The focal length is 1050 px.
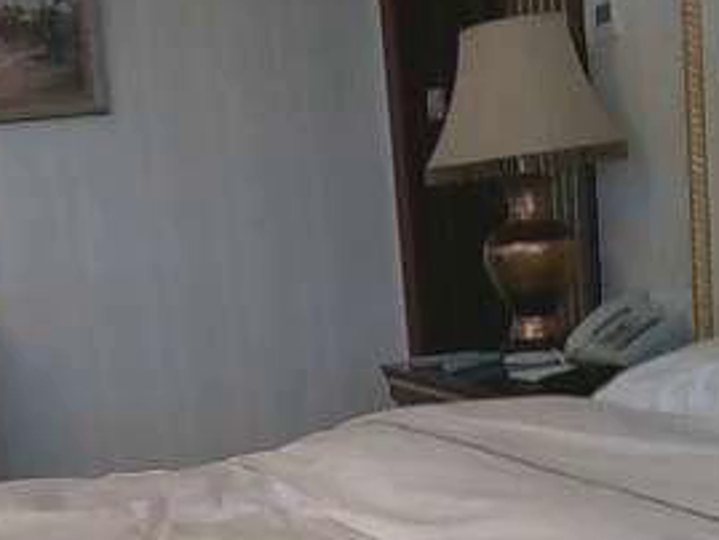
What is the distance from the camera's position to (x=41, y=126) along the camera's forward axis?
342.1cm

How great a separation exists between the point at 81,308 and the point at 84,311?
0.042 feet

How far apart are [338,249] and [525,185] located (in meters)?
1.318

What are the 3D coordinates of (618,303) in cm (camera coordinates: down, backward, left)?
(7.9, -234.1, -53.3)

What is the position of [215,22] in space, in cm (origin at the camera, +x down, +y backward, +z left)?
(-82.6, -363.4, 49.5)

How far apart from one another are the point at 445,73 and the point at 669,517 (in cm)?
296.3

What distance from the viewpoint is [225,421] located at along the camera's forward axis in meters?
3.637

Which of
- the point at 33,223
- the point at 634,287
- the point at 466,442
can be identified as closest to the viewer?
the point at 466,442

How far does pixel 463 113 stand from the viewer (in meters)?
2.498

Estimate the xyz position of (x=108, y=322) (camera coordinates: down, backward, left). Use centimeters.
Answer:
(17.2, -349.5, 85.1)

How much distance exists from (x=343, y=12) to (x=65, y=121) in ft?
3.401

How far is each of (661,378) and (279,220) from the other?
2118 millimetres

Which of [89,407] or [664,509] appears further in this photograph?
[89,407]

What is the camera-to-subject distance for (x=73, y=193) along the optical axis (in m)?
3.459

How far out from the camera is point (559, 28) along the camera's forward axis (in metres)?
2.492

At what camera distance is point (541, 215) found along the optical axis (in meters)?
2.530

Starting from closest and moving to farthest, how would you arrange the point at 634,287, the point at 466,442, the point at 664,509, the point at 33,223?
1. the point at 664,509
2. the point at 466,442
3. the point at 634,287
4. the point at 33,223

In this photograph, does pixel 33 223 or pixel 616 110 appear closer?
pixel 616 110

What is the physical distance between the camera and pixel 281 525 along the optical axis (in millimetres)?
1220

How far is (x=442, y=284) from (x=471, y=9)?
888 millimetres

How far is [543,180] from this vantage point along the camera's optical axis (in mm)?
2552

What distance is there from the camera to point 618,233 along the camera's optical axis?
8.662 feet

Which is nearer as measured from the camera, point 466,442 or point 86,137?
point 466,442
